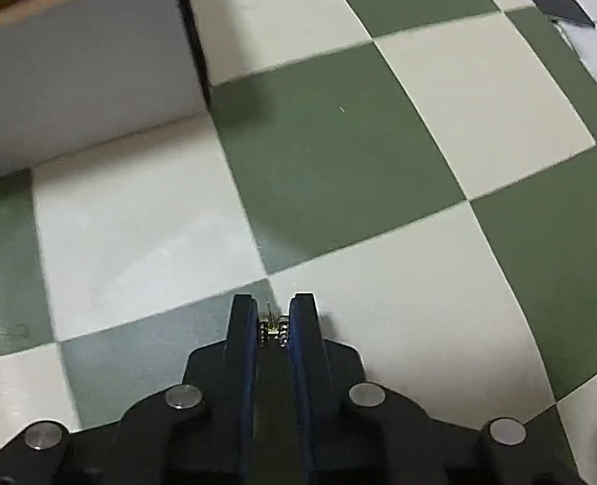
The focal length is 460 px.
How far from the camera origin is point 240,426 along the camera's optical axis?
7.4 centimetres

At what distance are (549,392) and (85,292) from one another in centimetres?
16.0

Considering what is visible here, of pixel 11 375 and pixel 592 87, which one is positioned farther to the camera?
pixel 592 87

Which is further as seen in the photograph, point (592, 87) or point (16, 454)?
point (592, 87)

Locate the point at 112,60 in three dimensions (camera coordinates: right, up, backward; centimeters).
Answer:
(-5.7, 5.5, -12.3)

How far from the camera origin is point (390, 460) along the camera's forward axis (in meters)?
0.062

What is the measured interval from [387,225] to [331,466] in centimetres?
9.7

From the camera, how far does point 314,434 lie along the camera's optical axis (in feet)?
0.239

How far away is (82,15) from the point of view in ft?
0.336

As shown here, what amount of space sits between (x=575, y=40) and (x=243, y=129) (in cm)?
54.4

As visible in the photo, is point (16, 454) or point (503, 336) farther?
point (503, 336)

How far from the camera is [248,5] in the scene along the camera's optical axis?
0.182 metres

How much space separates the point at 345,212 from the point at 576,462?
124mm

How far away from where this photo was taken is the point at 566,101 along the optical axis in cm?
16.9

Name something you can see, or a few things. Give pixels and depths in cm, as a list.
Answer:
- open white cardboard box [14, 100]: 12.0 cm
- green-and-cream checkered mat [415, 145]: 16.0 cm

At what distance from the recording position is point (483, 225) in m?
0.151

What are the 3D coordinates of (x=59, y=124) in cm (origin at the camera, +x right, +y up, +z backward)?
(-8.3, 4.0, -14.0)

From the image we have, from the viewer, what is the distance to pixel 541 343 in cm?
13.8
